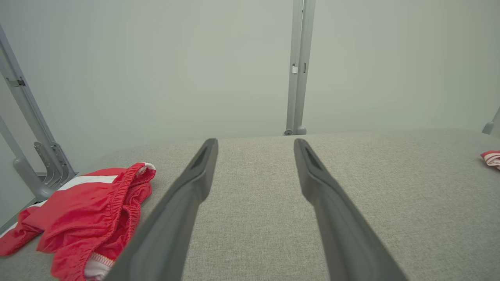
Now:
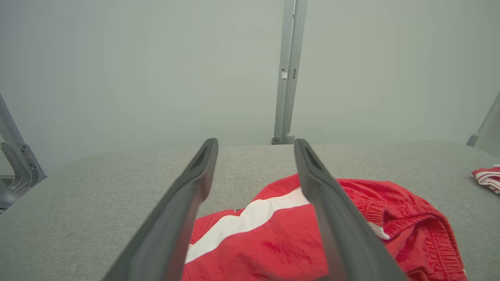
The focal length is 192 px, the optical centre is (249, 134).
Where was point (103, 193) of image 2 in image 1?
hidden
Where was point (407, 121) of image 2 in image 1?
[419, 111]
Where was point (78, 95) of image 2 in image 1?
[104, 96]
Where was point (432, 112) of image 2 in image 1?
[444, 101]
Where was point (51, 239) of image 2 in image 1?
hidden
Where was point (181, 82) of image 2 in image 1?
[197, 80]
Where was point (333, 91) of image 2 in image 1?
[344, 83]
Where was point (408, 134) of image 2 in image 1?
[421, 124]
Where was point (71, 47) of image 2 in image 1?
[96, 52]
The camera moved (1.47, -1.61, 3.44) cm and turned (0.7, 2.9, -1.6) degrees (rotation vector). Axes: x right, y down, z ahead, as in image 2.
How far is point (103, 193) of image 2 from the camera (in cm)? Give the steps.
Match in image 1: hidden, so can't triangulate
Depth: about 30.2 cm
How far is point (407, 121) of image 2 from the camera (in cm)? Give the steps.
Match in image 1: (419, 111)
Lens distortion: too large to triangulate
Depth: about 81.4 cm
